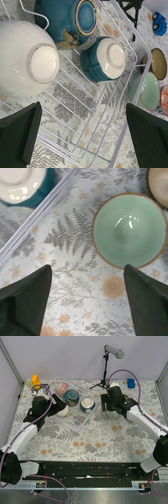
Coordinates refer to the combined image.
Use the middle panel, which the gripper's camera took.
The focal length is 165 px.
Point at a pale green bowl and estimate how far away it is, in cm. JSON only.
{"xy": [130, 230], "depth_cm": 31.7}
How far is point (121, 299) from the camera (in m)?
0.326
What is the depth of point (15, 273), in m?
0.329
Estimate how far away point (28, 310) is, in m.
0.095
